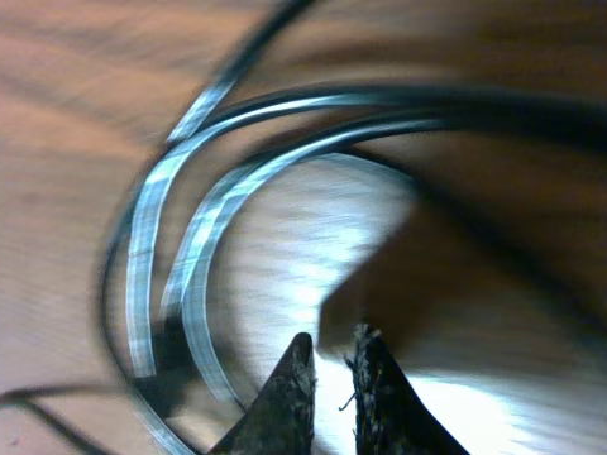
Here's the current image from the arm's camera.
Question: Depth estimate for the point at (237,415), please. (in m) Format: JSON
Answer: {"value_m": 0.122}

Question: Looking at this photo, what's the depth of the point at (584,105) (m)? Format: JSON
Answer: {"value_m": 0.065}

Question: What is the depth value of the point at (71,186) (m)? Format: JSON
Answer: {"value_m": 0.124}

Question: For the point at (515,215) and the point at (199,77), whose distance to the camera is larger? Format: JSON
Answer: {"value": "point at (199,77)"}

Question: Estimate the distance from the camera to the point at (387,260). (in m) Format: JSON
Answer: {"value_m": 0.088}

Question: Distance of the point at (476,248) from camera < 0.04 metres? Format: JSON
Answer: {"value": false}

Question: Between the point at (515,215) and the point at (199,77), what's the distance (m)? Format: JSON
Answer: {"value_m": 0.074}

